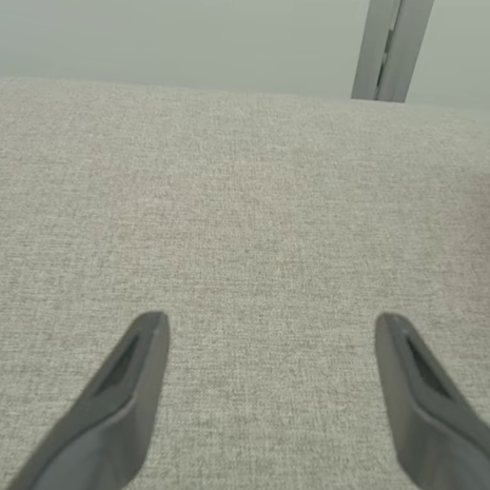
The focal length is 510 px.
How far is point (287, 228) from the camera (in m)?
0.23
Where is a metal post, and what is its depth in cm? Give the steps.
Location: (398, 12)
Opposite edges: (367, 11), (426, 24)
Apparent size = √((426 − 367)² + (24 − 11)²) = 60 px
Physical size ≈ 7.6 cm
Depth = focal length × physical size / apparent size = 510 × 7.6 / 60 = 64.6 cm
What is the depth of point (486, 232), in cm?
24.7
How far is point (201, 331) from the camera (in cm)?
18.8
